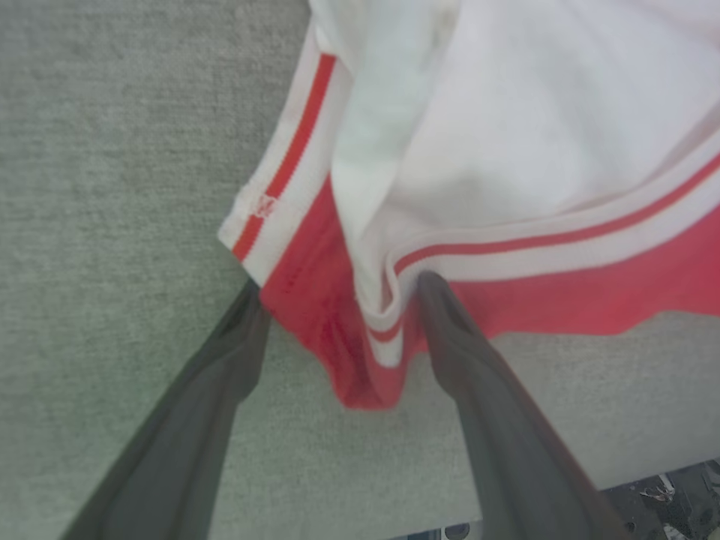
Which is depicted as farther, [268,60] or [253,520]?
[253,520]

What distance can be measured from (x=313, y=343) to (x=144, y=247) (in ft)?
0.163

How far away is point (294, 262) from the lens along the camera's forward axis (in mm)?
95

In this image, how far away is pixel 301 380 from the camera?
10.8 centimetres

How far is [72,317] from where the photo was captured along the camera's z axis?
8.9cm

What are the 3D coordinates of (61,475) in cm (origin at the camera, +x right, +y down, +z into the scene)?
(-8.3, 5.7, 10.0)

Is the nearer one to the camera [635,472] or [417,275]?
[417,275]

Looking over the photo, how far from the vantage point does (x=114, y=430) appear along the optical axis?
0.099m

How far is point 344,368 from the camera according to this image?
107 millimetres

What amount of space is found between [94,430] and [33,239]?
53mm

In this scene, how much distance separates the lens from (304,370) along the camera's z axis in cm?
10.8

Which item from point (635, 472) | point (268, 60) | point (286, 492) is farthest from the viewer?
point (635, 472)

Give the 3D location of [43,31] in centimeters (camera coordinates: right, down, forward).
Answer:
(-6.9, -5.2, 7.4)

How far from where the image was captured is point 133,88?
8.0 cm

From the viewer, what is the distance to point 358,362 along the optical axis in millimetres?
108

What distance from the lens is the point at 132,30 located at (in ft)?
0.254

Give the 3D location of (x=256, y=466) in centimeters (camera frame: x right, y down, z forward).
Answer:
(-3.2, 6.0, 11.3)

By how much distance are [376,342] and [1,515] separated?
118mm

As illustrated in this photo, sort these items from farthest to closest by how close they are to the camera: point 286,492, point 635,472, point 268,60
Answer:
point 635,472
point 286,492
point 268,60

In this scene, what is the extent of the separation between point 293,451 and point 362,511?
0.119 feet

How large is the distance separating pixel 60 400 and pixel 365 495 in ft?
0.313

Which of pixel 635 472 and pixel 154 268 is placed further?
pixel 635 472
